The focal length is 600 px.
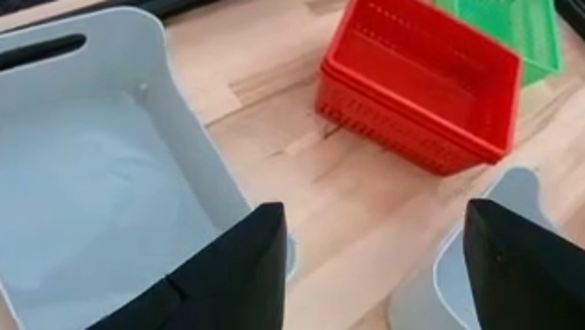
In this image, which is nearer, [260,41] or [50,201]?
[50,201]

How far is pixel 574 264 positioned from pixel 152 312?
0.175ft

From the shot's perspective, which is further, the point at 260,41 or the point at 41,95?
the point at 260,41

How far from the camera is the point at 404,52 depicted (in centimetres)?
52.9

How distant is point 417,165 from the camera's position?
49.2 cm

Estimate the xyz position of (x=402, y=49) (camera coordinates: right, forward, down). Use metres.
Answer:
(0.098, 0.525, -0.103)

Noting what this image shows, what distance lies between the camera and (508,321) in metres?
0.087

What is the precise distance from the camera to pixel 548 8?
1.884 ft

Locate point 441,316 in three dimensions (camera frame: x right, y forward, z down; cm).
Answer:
(8.7, 35.3, 8.8)

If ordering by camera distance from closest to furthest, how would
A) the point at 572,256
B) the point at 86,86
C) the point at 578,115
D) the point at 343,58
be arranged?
the point at 572,256 < the point at 86,86 < the point at 343,58 < the point at 578,115

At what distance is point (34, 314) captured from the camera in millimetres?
344

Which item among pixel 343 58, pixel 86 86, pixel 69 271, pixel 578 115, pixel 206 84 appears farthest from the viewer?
pixel 578 115

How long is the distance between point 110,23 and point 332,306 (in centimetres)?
23.3

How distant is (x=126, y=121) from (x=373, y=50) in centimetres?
22.6

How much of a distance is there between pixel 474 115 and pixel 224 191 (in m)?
0.252

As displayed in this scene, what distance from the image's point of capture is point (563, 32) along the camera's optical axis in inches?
26.40

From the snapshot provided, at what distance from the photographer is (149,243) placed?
38.5 centimetres

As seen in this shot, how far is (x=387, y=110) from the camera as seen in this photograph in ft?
1.436

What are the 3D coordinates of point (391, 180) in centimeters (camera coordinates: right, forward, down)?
(8.0, 47.9, 1.2)

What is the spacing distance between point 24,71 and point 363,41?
283 mm

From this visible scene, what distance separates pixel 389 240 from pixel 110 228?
0.656 feet

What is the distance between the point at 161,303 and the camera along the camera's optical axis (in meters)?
0.070

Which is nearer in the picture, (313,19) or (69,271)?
(69,271)
